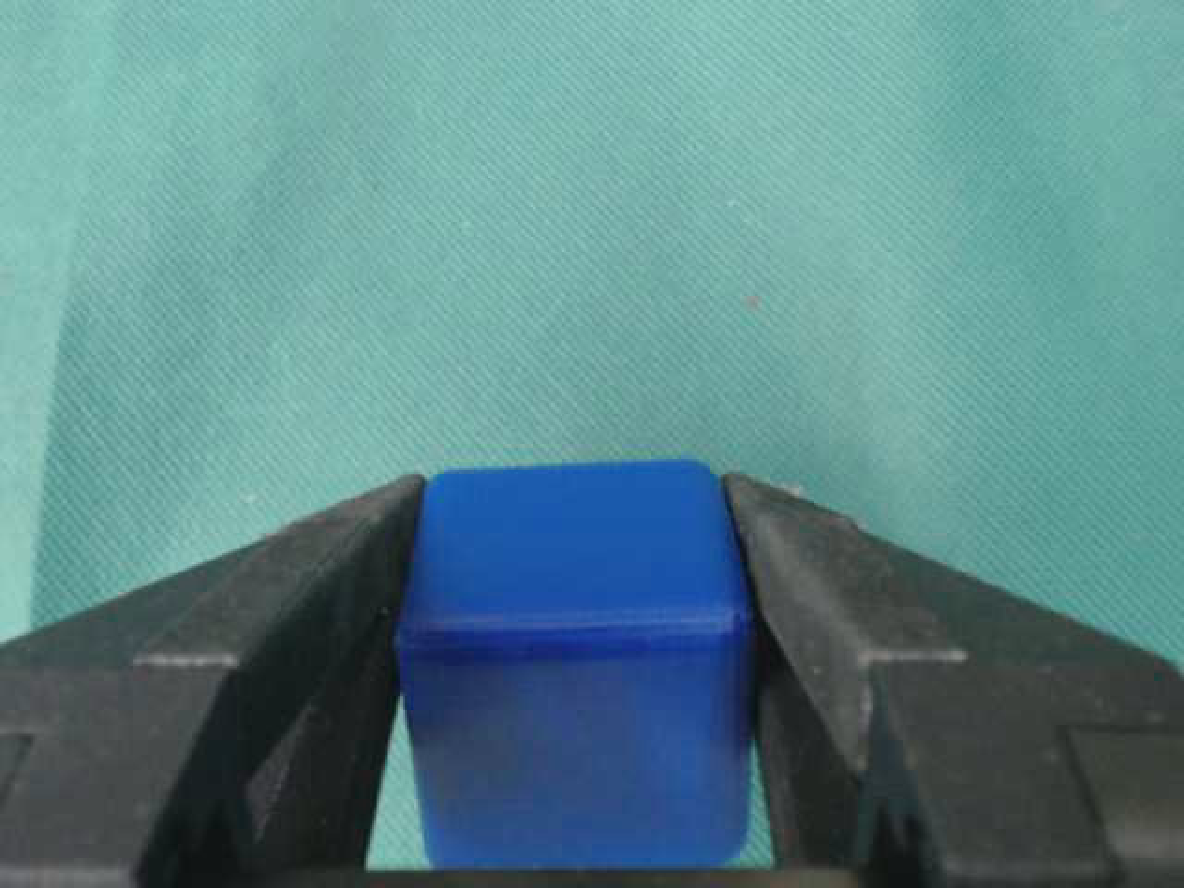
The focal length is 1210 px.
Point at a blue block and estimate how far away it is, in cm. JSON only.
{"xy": [576, 666], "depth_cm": 12.5}
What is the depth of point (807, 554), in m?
0.119
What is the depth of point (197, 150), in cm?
21.6
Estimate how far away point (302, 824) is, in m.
0.116
